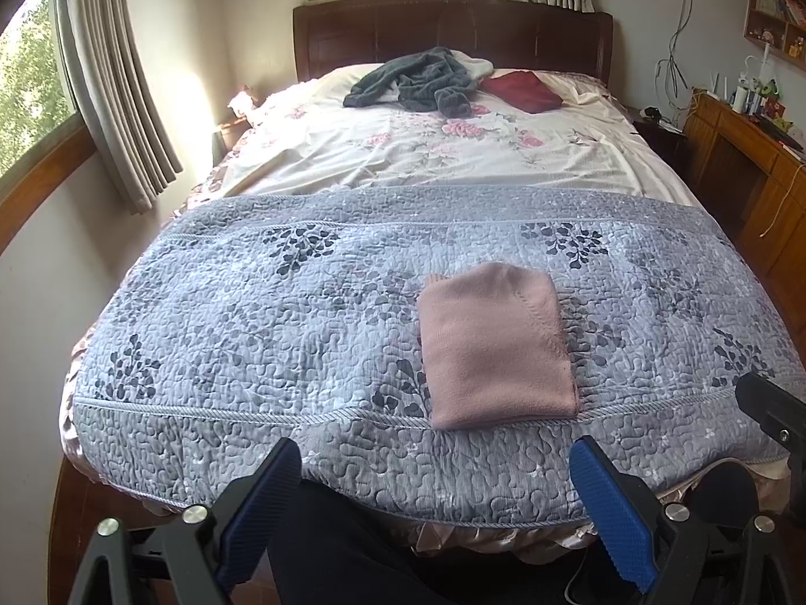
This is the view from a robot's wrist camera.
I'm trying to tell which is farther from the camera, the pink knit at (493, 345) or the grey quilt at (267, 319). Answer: grey quilt
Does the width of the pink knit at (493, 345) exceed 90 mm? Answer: yes
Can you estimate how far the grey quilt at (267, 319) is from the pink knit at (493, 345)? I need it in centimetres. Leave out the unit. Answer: 40.3
